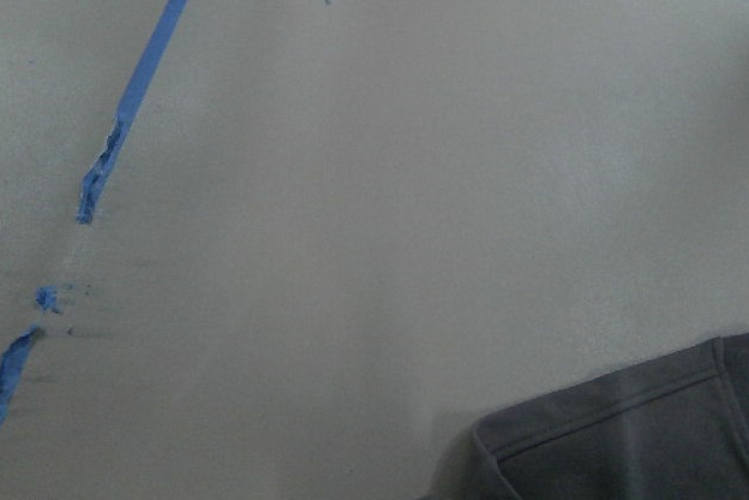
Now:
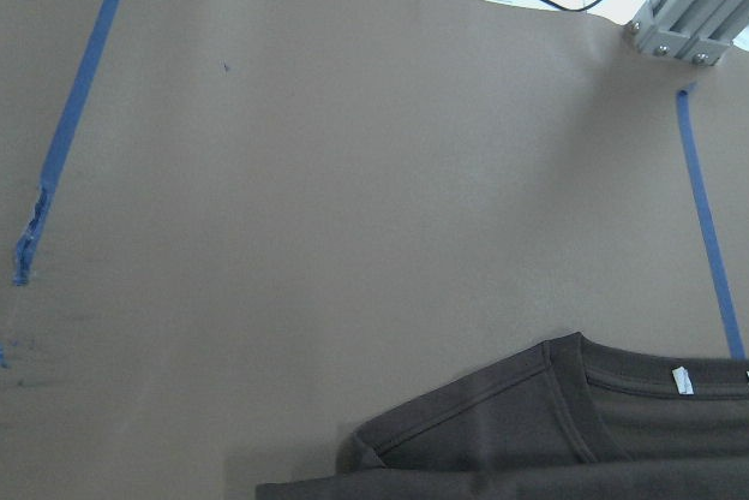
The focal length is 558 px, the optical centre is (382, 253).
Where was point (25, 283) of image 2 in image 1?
[89, 221]
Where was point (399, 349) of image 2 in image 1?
[519, 332]
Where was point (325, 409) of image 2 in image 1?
[423, 398]
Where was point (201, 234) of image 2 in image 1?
[286, 180]
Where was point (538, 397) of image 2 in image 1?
[707, 410]
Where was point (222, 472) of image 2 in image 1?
[291, 463]
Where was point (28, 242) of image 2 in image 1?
[96, 177]
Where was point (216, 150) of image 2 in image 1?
[310, 88]
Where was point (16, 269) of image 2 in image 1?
[80, 205]
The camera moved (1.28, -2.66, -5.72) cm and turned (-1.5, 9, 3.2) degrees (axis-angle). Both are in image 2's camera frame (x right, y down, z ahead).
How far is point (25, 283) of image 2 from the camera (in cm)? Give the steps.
In image 1: (89, 221)
Lens distortion: small
With the camera's turn undone = (89, 221) rotated by (1.5, -9, -3.2) degrees = (-37, 223)
Parallax in x = -37 - 25 = -62 px
Pixels from centre = -37 - 382 = -419 px
Depth = (focal length * move right - pixels from centre * move ahead) / parallax = (558 * 1.28 - (-419) * (-5.72)) / (-62) = (714.24 - 2396.68) / (-62) = -1682.44 / (-62) = 27.1 cm
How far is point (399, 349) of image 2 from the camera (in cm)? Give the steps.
In image 1: (519, 332)
Lens distortion: small
With the camera's turn undone = (519, 332) rotated by (1.5, -9, -3.2) degrees = (432, 310)
Parallax in y = 310 - 349 = -39 px
Pixels from centre = 310 - 253 = 57 px
Depth = (focal length * move down - pixels from centre * move ahead) / parallax = (558 * (-2.66) - 57 * (-5.72)) / (-39) = (-1484.28 - (-326.04)) / (-39) = -1158.24 / (-39) = 29.7 cm
